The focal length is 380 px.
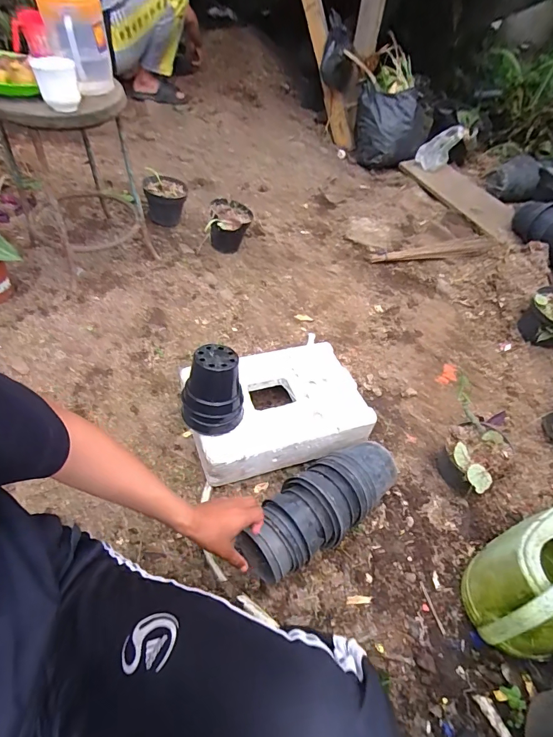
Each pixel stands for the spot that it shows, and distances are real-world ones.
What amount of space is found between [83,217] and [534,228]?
1621 millimetres

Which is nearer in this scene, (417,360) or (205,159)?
(417,360)

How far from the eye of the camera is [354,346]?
46.64 inches

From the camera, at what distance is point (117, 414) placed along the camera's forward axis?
0.90 m

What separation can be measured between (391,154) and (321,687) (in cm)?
208.9

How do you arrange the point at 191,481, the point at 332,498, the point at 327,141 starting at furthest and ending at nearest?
the point at 327,141, the point at 191,481, the point at 332,498

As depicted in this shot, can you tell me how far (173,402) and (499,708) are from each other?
2.960 feet

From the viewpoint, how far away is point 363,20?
180.2cm

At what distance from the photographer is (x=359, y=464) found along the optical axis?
765 millimetres

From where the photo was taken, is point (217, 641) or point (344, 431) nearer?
point (217, 641)

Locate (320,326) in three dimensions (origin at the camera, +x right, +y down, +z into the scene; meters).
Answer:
(0.133, -0.116, 1.234)

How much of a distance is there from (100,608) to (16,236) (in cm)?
129.9

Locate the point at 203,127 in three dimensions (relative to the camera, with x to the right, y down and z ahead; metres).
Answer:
(-0.400, -1.256, 2.208)

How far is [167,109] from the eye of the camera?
7.424 ft

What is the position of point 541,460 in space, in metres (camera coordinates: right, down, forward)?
(0.669, 0.244, 0.965)

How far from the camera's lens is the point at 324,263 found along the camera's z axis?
1492 mm

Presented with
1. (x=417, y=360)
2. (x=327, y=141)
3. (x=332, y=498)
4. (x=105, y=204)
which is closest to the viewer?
(x=332, y=498)

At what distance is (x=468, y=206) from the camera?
1787mm

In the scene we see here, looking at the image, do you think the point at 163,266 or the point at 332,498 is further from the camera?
the point at 163,266

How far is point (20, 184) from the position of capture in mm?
1444

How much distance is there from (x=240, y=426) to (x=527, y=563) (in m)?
0.56

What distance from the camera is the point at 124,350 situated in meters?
1.02

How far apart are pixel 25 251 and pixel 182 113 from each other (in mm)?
1492
